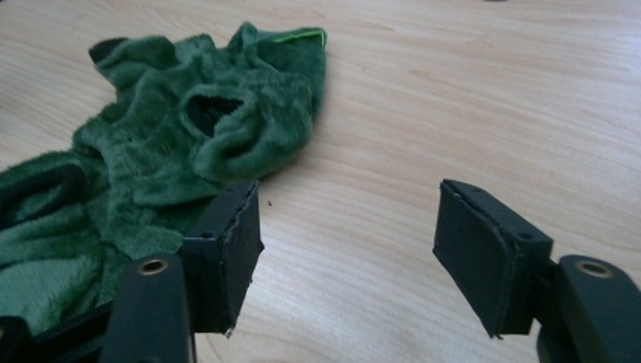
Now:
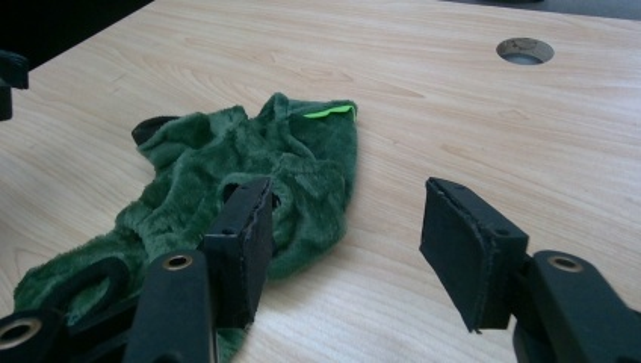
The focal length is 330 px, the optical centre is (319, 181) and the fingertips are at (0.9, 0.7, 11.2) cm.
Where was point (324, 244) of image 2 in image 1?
[289, 145]
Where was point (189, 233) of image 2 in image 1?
[151, 143]
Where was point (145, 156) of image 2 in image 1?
[104, 75]
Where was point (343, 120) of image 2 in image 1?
[312, 43]
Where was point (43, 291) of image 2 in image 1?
out of view
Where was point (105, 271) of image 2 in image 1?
[58, 176]
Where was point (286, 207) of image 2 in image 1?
[250, 107]
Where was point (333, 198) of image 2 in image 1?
[298, 102]
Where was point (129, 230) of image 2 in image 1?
[86, 145]
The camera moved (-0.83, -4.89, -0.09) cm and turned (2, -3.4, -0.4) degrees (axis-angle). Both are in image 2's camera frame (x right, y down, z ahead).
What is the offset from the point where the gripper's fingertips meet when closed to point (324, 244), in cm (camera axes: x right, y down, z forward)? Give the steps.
Match in image 1: (289, 145)
Lens distortion: small
With the camera's turn undone = (289, 145) rotated by (-2, 3.4, 0.4) degrees = (309, 157)
Shift in y = 157 - 244 = -87 px
Pixels from centre = 157 - 181 = -24 px
Depth = (focal length * move down - pixels from centre * move ahead) / shift = (330 * (-4.89) - (-24) * (-0.09)) / (-87) = (-1613.7 - 2.16) / (-87) = -1615.86 / (-87) = 18.6 cm
Right of the camera = (x - centre x) * depth / focal length = (324 - 319) * 18.6 / 330 = 0.3 cm
Down from the camera = (y - centre y) * depth / focal length = (244 - 181) * 18.6 / 330 = 3.6 cm
Offset = (right, down, depth) - fingertips = (0.3, 3.6, 18.6) - (0.9, 0.7, 11.2) = (-0.6, 2.9, 7.4) cm
Between the fingers? no
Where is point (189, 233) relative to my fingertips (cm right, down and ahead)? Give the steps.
Match in image 1: (151, 143)
Lens distortion: small
With the camera's turn undone = (151, 143) rotated by (-2, 3.4, 0.4) degrees = (176, 154)
Shift in y = 154 - 233 = -79 px
Pixels from centre = 154 - 181 = -27 px
Depth = (focal length * move down - pixels from centre * move ahead) / shift = (330 * (-4.89) - (-27) * (-0.09)) / (-79) = (-1613.7 - 2.43) / (-79) = -1616.13 / (-79) = 20.5 cm
Right of the camera = (x - centre x) * depth / focal length = (189 - 319) * 20.5 / 330 = -8.1 cm
Down from the camera = (y - centre y) * depth / focal length = (233 - 181) * 20.5 / 330 = 3.2 cm
Offset = (right, down, depth) - fingertips = (-8.1, 3.2, 20.5) - (0.9, 0.7, 11.2) = (-9.0, 2.5, 9.3) cm
Between the fingers? no
